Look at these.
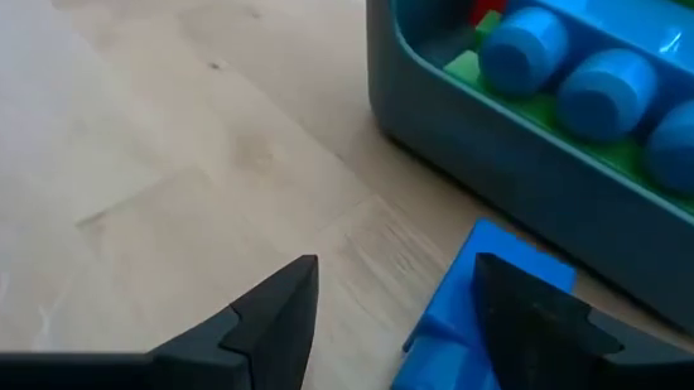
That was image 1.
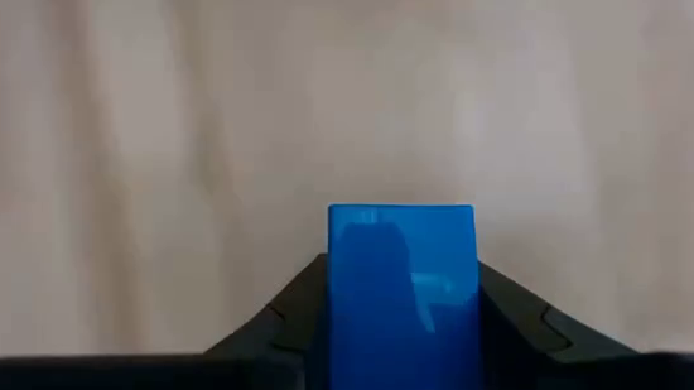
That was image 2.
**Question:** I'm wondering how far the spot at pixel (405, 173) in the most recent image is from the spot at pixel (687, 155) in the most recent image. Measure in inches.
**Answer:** Measured point to point, the spot at pixel (687, 155) in the most recent image and the spot at pixel (405, 173) in the most recent image are 4.0 inches apart.

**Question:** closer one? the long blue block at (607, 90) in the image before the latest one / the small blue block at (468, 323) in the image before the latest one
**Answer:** From the camera's viewpoint, the closer of the long blue block at (607, 90) in the image before the latest one and the small blue block at (468, 323) in the image before the latest one is the small blue block.

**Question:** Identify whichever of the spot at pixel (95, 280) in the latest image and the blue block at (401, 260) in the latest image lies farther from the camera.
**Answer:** Of the spot at pixel (95, 280) in the latest image and the blue block at (401, 260) in the latest image, the more remote from the camera is the spot at pixel (95, 280) in the latest image.

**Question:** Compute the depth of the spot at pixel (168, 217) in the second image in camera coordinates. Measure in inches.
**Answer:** Looking through the camera, the spot at pixel (168, 217) in the second image is about 6.7 inches away.

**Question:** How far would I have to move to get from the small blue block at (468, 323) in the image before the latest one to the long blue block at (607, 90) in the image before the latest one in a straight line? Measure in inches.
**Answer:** In the real scene, the small blue block at (468, 323) in the image before the latest one and the long blue block at (607, 90) in the image before the latest one are separated by 3.4 inches, point to point.

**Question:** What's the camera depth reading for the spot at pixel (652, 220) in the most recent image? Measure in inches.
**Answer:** Measured from the camera, the spot at pixel (652, 220) in the most recent image is 5.6 inches away.

